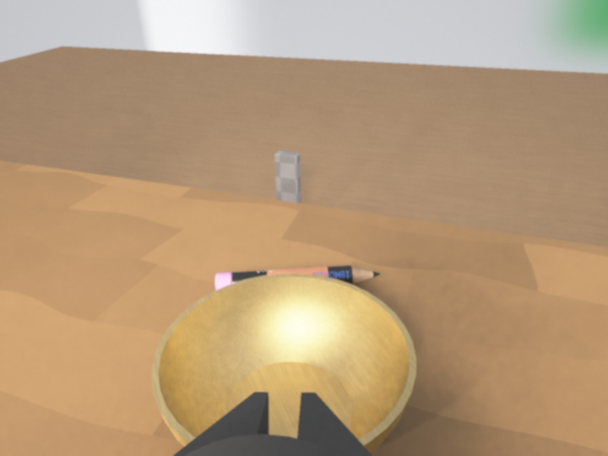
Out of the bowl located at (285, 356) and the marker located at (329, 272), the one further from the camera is the marker.
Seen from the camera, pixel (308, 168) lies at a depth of 2497 mm.
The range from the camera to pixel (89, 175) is 504 mm.
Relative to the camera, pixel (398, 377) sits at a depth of 226 mm.
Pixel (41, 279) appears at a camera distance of 349 mm.
